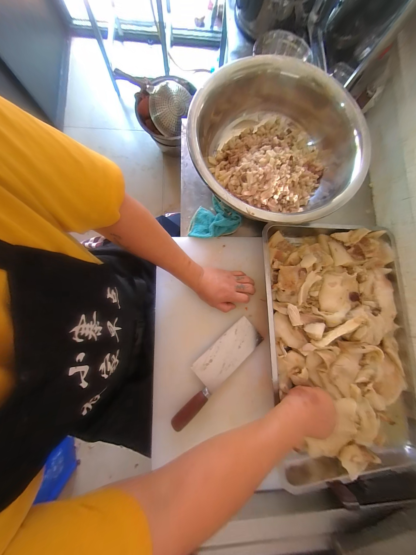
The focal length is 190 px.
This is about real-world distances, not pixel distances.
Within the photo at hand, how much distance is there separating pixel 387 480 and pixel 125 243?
821 millimetres

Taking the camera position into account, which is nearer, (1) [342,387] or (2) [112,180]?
(2) [112,180]

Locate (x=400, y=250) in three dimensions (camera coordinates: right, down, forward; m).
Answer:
(0.531, -0.075, 0.512)

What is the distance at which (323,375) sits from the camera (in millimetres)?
425

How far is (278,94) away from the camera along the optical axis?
1.692 feet

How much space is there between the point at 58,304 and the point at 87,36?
6.536 feet

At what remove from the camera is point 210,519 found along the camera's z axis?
0.747ft

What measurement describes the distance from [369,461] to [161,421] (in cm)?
47.7

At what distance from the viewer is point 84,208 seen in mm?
244

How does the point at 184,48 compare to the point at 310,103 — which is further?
the point at 184,48

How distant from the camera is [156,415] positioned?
0.41 meters

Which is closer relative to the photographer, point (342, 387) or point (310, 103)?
point (342, 387)

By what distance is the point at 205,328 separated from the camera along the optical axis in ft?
1.54

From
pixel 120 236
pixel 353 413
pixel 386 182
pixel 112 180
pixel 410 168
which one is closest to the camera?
pixel 112 180

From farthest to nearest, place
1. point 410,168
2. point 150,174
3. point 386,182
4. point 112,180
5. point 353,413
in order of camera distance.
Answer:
point 150,174 > point 386,182 > point 410,168 > point 353,413 > point 112,180

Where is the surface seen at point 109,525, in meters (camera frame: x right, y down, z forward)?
(-0.096, 0.244, 0.183)

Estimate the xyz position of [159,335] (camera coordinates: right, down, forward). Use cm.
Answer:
(-12.0, 14.4, 45.8)

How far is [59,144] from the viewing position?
0.21 metres

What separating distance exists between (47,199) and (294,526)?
2.283ft

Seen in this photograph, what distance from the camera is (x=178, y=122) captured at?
1.09 meters

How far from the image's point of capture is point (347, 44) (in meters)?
0.82

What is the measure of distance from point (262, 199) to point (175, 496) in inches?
22.78

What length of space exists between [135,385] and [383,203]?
87.4 cm
